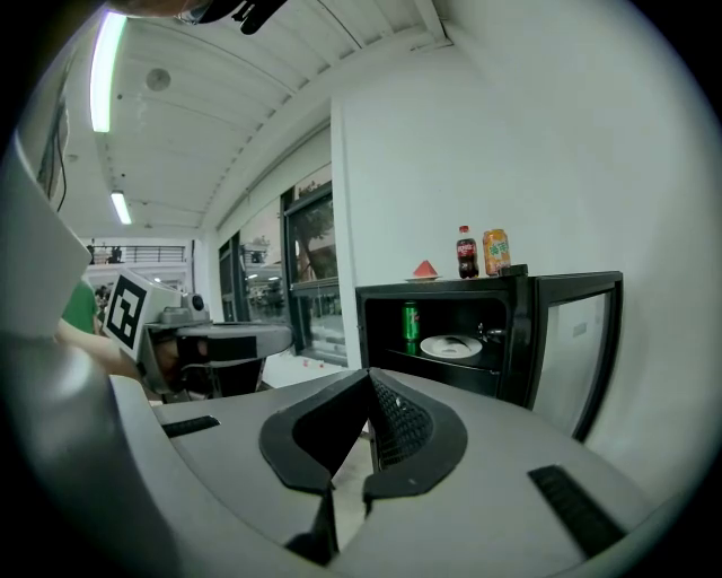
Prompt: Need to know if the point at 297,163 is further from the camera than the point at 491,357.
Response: yes

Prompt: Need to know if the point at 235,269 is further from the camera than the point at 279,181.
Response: yes

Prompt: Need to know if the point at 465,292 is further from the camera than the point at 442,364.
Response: no

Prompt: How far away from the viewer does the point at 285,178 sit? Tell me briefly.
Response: Looks like 4.9ft.

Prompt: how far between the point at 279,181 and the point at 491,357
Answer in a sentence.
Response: The distance is about 7.2ft.

